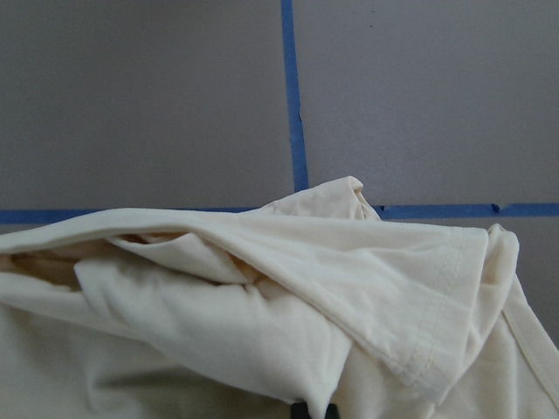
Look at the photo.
What is the distance between the camera and point column 40, row 216?
a. 25.2 cm
b. 10.2 cm
c. 16.0 cm
d. 6.5 cm

a

How much larger is the depth of point column 321, row 214 than that of point column 177, row 299?
a. 24.2 cm
b. 13.0 cm
c. 45.2 cm
d. 7.0 cm

d

Find the distance between point column 390, row 96 and the camera.
a. 31.4 cm
b. 66.2 cm

a

Which one is more in the foreground, point column 295, row 54 or point column 417, row 310?
a. point column 417, row 310
b. point column 295, row 54

a

Could you estimate how far point column 162, row 402 is from the camera?
a. 6.5 cm
b. 3.6 cm
c. 11.7 cm
d. 21.1 cm

d

